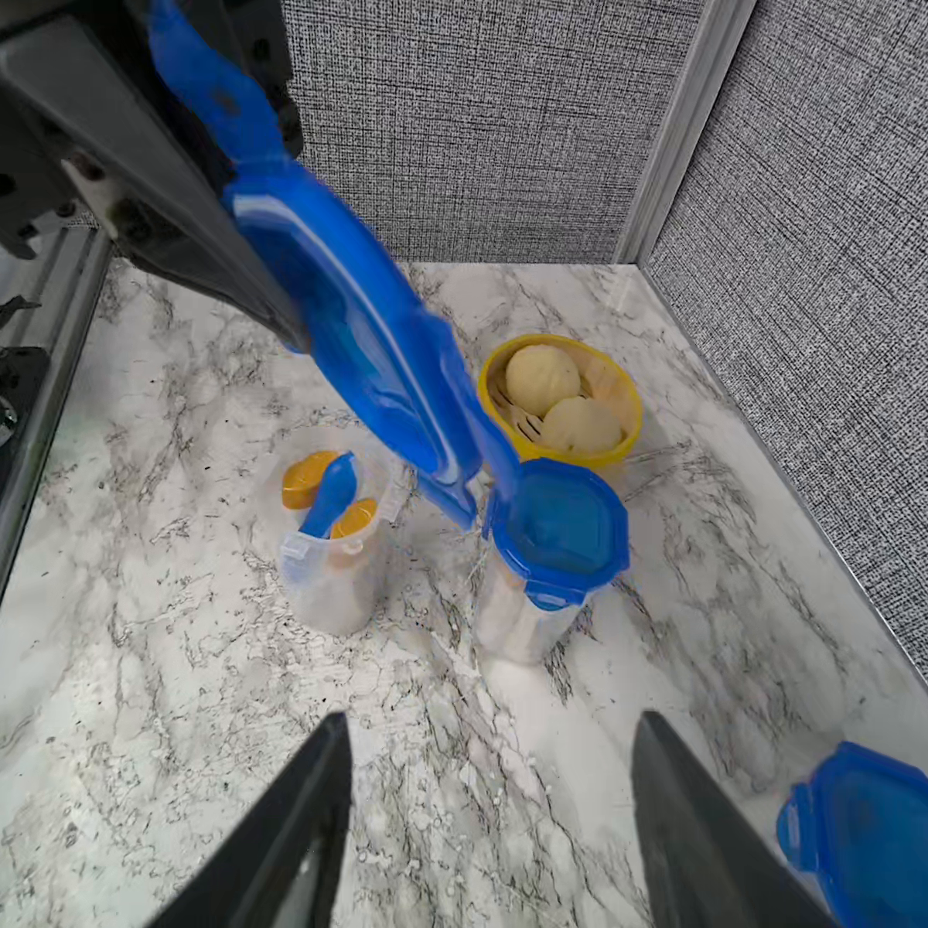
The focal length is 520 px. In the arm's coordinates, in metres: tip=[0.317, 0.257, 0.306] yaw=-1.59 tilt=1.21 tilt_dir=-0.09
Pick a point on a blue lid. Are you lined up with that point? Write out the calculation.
Blue lid: pixel (871, 829)
Spot straight below the gripper: (396, 890)
Offset right in the picture ~ 0.212 m
Offset up in the picture ~ 0.016 m
Picture right, in the arm's axes = (cos(yaw), sin(yaw)) = (cos(-1.59), sin(-1.59)) = (-0.019, -1.000)
Picture up, in the arm's axes = (-sin(yaw), cos(yaw)) = (1.000, -0.019)
Move = offset right * picture right + offset up * picture up = 0.212 * (-0.019, -1.000) + 0.016 * (1.000, -0.019) = (0.012, -0.212) m
Goal = tip + move = (0.317, 0.257) + (0.012, -0.212) = (0.329, 0.045) m
Length of the move = sqrt(0.012**2 + (-0.212)**2) = 0.212 m
Lined up (within 0.02 m)? 0.212 >= 0.02, so no
